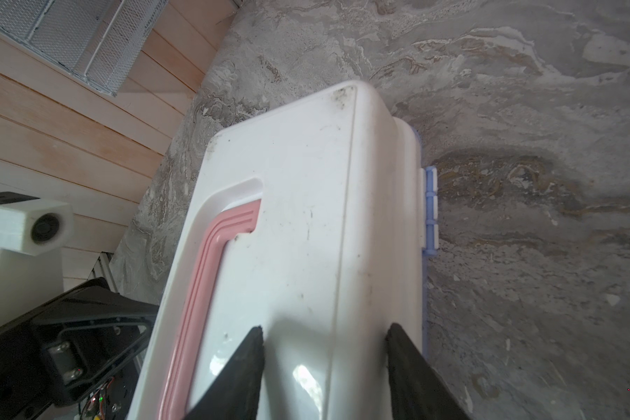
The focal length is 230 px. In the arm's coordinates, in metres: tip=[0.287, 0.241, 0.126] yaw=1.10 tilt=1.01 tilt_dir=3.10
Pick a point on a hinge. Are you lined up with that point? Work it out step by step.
Hinge: pixel (431, 207)
Spot straight below the gripper: (316, 340)
Gap right in the image: about 0.046 m
Gap up in the image: about 0.060 m
Image right, in the arm's axes = (cos(yaw), sin(yaw)) = (cos(1.10), sin(1.10)) = (0.454, 0.891)
Image up, in the arm's axes = (-sin(yaw), cos(yaw)) = (-0.891, 0.454)
Move = gap right * image right + gap up * image up = 0.046 * (0.454, 0.891) + 0.060 * (-0.891, 0.454) = (-0.033, 0.068) m
New position = tip + move = (0.287, 0.241) + (-0.033, 0.068) = (0.254, 0.309) m
Length of the move = sqrt((-0.033)^2 + 0.068^2) = 0.076 m
Lined up (within 0.02 m)? 0.076 >= 0.02, so no
